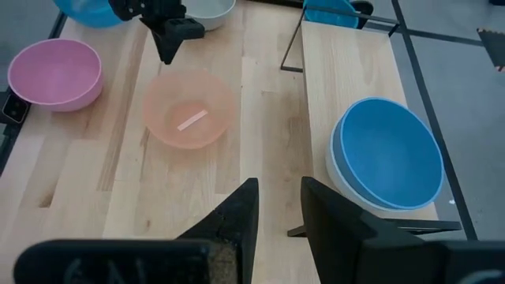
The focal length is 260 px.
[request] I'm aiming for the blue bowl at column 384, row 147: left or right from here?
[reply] right
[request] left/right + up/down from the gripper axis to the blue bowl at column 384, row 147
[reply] right by 186 millimeters; down by 83 millimeters
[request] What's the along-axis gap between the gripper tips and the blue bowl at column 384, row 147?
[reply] 260 millimeters
